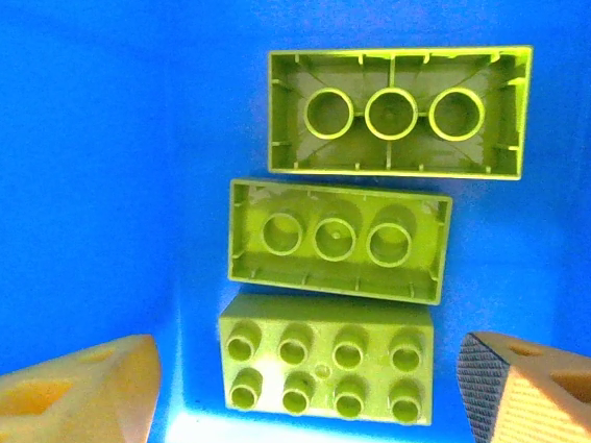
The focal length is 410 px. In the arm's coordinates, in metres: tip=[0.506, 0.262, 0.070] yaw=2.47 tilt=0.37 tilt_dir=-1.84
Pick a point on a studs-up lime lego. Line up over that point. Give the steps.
Studs-up lime lego: at (327, 372)
Going straight down, the gripper lands at: (324, 306)
Gap right in the picture ≈ 0.001 m
Gap up in the picture ≈ -0.019 m
Picture right, in the arm's axes = (cos(yaw), sin(yaw)) = (cos(2.47), sin(2.47)) = (-0.783, 0.622)
Picture up, in the arm's axes = (-sin(yaw), cos(yaw)) = (-0.622, -0.783)
Move = gap right · picture right + gap up · picture up = 0.001 · (-0.783, 0.622) + (-0.019) · (-0.622, -0.783) = (0.011, 0.015) m
Goal = tip + move = (0.506, 0.262) + (0.011, 0.015) = (0.517, 0.277) m
Distance to move = √(0.011² + 0.015²) = 0.019 m
Lined up before the move (within 0.02 m)? 0.019 < 0.02, so yes
